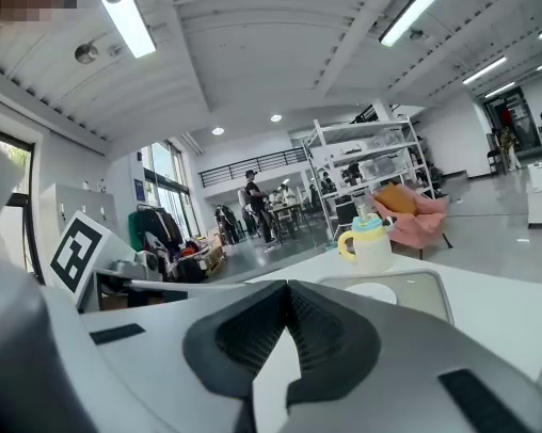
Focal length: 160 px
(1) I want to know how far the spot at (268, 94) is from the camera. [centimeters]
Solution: 226.6 centimeters
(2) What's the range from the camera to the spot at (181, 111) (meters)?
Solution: 2.127 meters
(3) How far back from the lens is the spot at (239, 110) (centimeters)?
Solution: 251.4 centimeters
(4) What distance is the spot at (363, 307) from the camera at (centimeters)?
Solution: 6.6 centimeters
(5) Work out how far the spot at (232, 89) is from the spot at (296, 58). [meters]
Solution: 1.022 meters
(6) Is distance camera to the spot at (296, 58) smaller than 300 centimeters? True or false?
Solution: true
